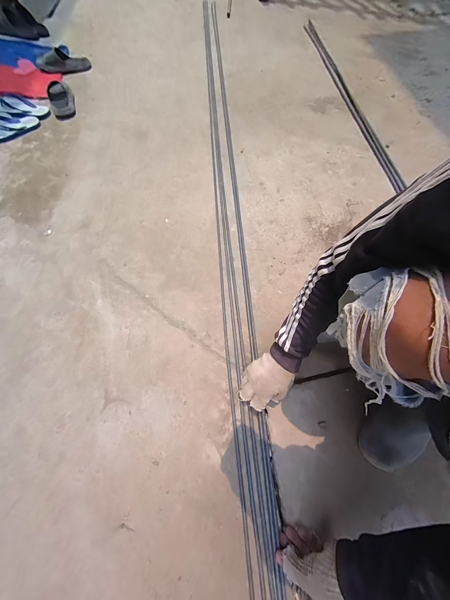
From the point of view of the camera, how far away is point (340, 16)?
1.33 m

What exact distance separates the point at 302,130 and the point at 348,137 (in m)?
0.19

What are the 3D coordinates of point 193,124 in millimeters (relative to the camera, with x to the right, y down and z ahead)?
(-141, -786, 979)

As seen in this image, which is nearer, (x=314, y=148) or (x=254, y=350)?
(x=254, y=350)

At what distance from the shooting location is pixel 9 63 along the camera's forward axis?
1.23m

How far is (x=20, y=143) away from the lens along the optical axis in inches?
39.01

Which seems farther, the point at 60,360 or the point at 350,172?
the point at 350,172

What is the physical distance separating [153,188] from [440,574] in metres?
1.09

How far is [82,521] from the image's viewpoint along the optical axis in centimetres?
43.8

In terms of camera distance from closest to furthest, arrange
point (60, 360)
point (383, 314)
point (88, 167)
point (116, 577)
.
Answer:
point (383, 314), point (116, 577), point (60, 360), point (88, 167)

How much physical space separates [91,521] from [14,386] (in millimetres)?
367

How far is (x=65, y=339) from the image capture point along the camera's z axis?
607mm

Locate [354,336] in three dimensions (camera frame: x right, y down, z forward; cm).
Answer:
(12.4, 3.5, 20.9)

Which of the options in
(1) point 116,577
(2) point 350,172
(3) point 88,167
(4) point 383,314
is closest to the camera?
(4) point 383,314

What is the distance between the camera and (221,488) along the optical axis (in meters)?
0.46

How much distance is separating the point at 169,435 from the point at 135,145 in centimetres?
109.1

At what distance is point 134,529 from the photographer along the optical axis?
0.43 m

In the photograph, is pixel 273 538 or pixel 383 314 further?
pixel 273 538

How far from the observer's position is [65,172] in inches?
35.26

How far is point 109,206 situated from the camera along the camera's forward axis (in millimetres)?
797

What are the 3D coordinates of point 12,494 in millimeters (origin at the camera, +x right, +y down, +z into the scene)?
(-451, 413, 464)

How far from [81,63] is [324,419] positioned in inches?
79.12

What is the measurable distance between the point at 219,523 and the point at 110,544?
0.710 feet
